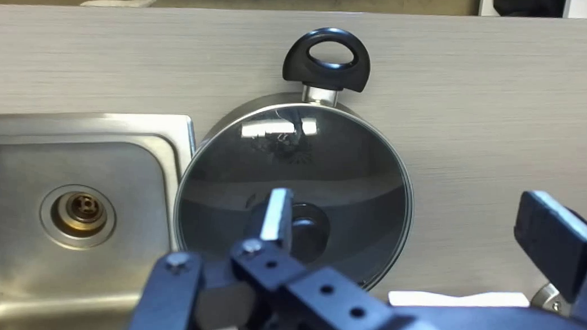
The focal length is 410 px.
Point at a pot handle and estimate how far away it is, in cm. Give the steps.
Location: (300, 69)
Endpoints: (289, 51), (370, 65)
Apparent size = √((370 − 289)² + (65 − 51)²) = 82 px
True size ≈ 7.8 cm
Distance from the camera = focal length × true size / apparent size = 410 × 7.8 / 82 = 39.0 cm
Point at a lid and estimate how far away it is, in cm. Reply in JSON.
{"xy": [302, 174], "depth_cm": 44.1}
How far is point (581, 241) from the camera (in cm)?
12.5
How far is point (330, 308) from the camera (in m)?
0.086
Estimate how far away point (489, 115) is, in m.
0.564
